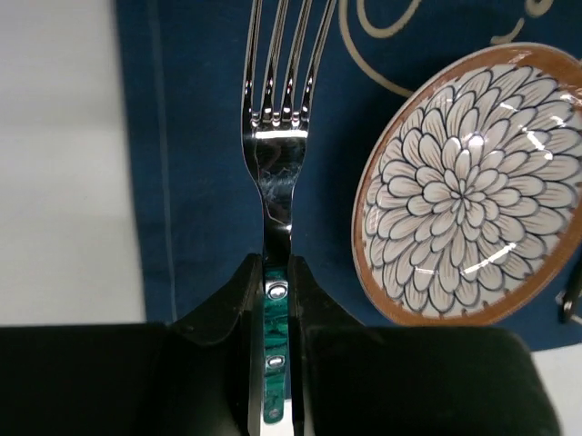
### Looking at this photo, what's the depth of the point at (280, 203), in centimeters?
13.1 centimeters

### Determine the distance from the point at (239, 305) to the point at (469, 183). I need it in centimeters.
23.0 centimeters

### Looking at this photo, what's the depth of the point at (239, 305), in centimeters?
9.0 centimeters

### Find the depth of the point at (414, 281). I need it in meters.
0.275 meters

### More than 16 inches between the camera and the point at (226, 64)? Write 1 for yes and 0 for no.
0

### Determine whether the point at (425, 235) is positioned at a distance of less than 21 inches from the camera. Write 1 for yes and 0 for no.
1

